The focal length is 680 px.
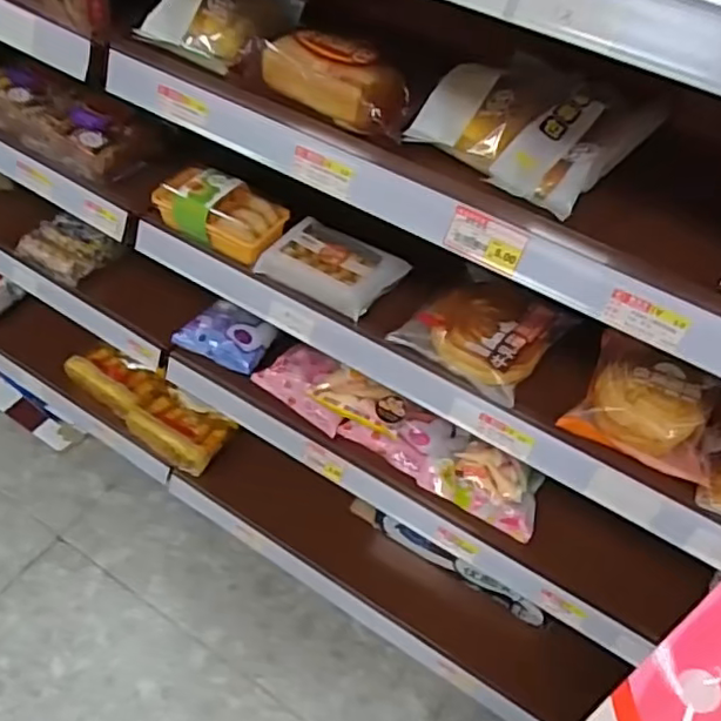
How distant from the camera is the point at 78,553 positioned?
133.5 cm

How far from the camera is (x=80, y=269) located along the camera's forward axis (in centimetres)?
115.1

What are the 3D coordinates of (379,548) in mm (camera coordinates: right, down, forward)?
(36, 349, 1258)

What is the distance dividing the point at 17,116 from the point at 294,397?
539mm

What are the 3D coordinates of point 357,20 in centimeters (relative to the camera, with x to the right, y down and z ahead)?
(-0.4, -42.1, 84.2)

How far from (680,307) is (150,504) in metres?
1.154

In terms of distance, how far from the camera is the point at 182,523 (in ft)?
4.604

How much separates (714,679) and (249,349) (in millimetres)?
938

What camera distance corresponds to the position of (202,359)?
1071 mm

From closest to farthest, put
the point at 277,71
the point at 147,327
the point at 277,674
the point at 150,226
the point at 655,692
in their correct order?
the point at 655,692
the point at 277,71
the point at 150,226
the point at 147,327
the point at 277,674

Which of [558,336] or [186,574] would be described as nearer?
[558,336]

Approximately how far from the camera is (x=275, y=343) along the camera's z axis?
106.1 centimetres

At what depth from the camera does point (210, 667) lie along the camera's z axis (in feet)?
4.105

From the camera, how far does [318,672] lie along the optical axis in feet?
4.036

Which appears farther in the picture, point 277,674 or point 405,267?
point 277,674

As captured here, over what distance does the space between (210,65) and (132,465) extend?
97.7cm

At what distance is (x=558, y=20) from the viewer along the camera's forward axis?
17.25 inches

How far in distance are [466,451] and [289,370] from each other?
29.3 centimetres

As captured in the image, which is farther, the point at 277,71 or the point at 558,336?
the point at 558,336

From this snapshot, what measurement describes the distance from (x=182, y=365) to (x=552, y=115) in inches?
27.72

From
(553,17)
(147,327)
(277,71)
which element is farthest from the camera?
(147,327)

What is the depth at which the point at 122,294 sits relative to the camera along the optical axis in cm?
114.5

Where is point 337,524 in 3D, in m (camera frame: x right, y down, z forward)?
(-0.043, 0.307, 1.274)
